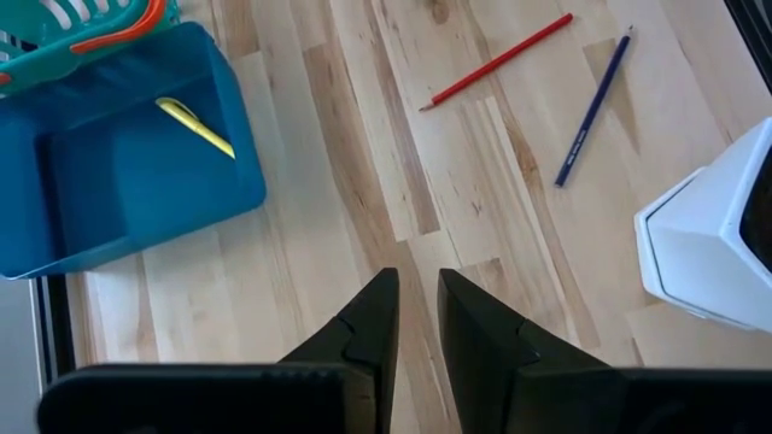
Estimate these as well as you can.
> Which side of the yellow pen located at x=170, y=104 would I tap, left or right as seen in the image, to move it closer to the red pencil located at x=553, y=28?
left
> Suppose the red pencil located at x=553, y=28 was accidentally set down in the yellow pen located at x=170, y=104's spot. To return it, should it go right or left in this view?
right
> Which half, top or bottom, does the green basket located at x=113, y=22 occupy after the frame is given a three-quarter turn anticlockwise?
top
